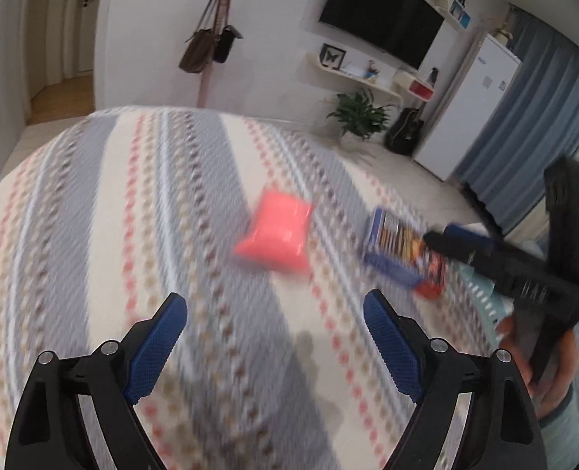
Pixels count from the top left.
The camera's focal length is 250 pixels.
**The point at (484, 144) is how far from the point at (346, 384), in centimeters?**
about 298.0 centimeters

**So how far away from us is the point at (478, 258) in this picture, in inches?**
about 5.0 inches

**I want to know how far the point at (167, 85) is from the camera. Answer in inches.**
about 48.4 inches

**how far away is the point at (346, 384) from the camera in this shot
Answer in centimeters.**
about 14.1 centimeters

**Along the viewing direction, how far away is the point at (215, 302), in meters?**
about 0.146 meters

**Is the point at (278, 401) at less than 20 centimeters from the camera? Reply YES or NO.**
YES

